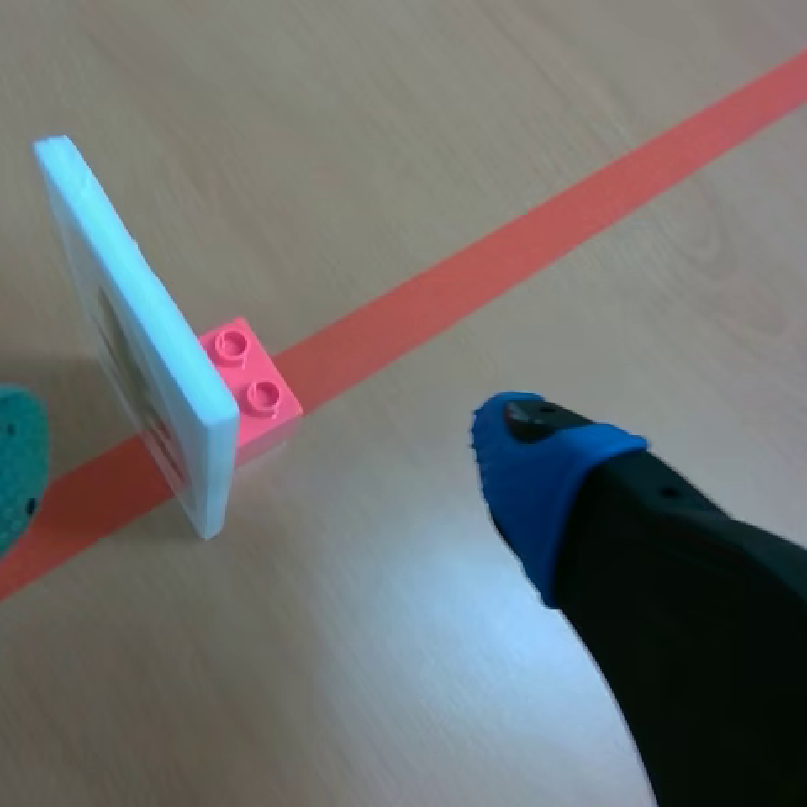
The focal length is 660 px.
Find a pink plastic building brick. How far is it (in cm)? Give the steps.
Pixel: (269, 411)
Edges: (234, 320), (273, 447)
Apparent size = √((273 − 234)² + (447 − 320)²) = 133 px
True size ≈ 3.5 cm
Distance from the camera = focal length × true size ÷ apparent size = 660 × 3.5 ÷ 133 = 17.4 cm
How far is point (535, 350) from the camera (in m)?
0.212
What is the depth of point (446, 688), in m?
0.170
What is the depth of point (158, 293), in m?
0.094
